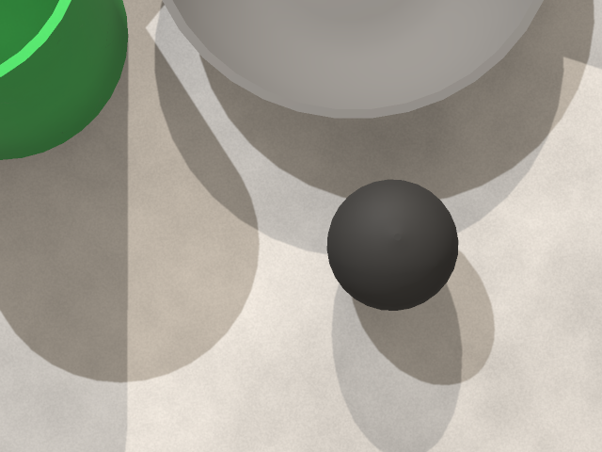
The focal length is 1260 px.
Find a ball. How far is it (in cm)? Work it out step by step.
Position in the image: (392, 245)
Endpoints: (327, 244), (457, 244)
Span in pixels = 457 - 327 = 130 px
Physical span ~ 4.1 cm
Distance from the camera = focal length * physical span / span in pixels = 1260 * 4.1 / 130 = 39.7 cm
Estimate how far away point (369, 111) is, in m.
0.409
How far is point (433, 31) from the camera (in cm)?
43.6
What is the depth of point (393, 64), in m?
0.432
